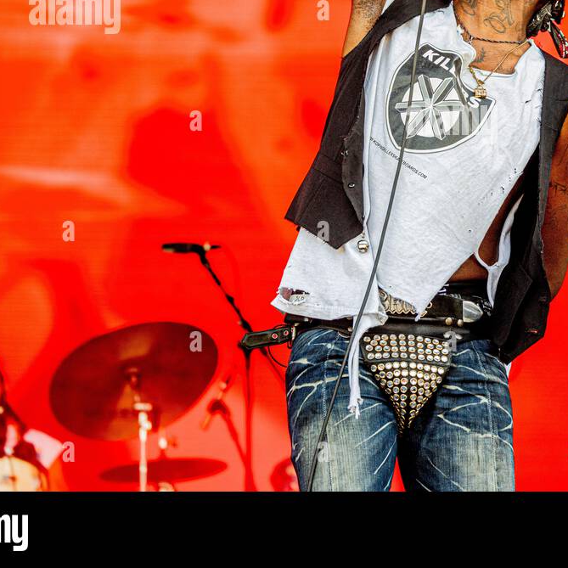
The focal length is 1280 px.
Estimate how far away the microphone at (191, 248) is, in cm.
377.3
